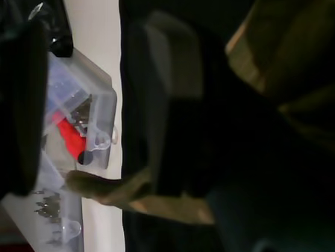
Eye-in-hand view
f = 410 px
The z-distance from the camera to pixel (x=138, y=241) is 12 inches.
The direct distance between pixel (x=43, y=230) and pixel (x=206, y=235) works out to 11 inches.
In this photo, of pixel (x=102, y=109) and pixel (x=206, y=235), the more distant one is pixel (x=102, y=109).
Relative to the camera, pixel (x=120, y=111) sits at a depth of 14 inches.
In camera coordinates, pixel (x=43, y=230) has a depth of 18 inches.
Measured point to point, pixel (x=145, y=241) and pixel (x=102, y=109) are 5 inches apart.
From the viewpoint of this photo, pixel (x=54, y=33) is 17 inches away.
